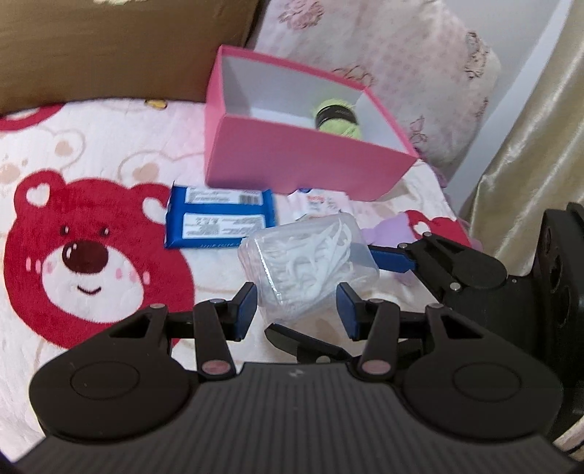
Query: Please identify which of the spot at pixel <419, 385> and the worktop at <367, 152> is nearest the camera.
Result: I'd need a view that shows the worktop, and this one doesn't.
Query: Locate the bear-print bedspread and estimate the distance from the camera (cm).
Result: <91, 153>, 27.8 centimeters
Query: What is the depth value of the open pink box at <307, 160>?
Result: Roughly 32.0 centimeters.
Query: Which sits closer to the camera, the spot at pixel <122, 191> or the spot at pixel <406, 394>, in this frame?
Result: The spot at pixel <406, 394>.
